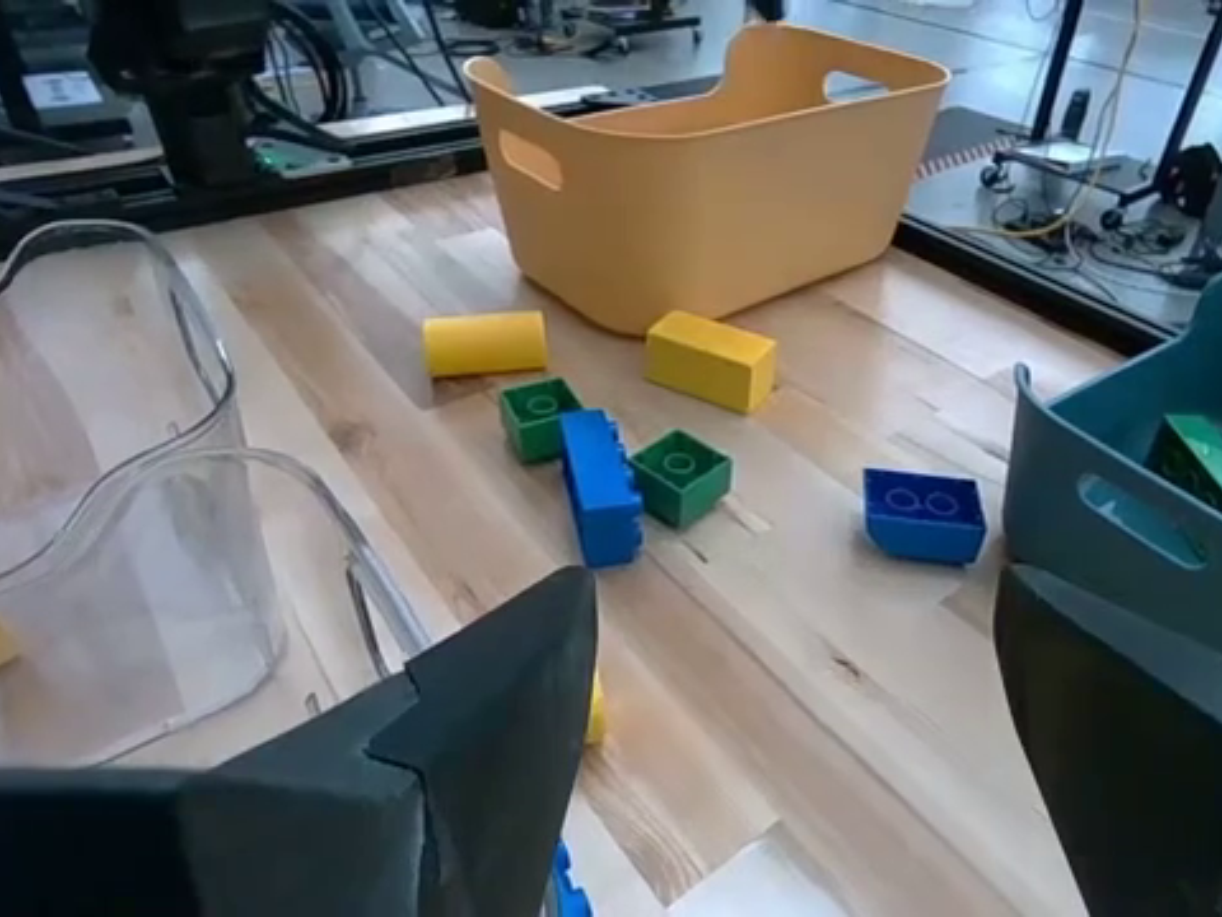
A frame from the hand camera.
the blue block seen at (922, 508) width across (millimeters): 46
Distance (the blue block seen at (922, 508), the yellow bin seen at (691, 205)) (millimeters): 192
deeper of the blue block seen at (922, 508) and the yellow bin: yellow bin
